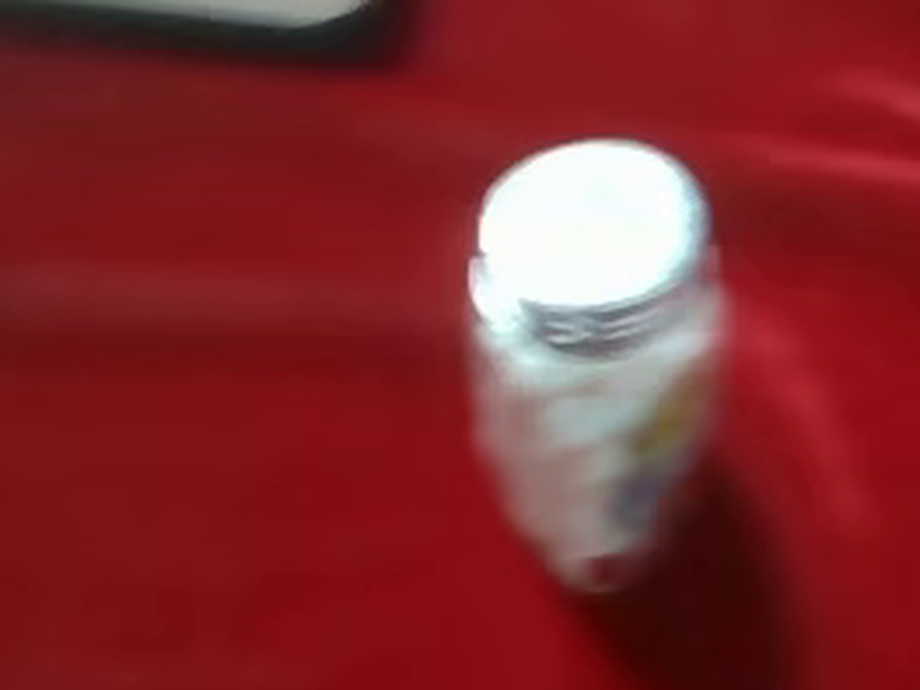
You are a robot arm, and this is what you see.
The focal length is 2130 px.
Input: Do you know how wide the jar at (596, 253) is (m)? Roughly is fine.
Output: 0.04
Input: So how far away from us is the jar at (596, 253) in this picture (m)? Roughly is fine.
Output: 0.32
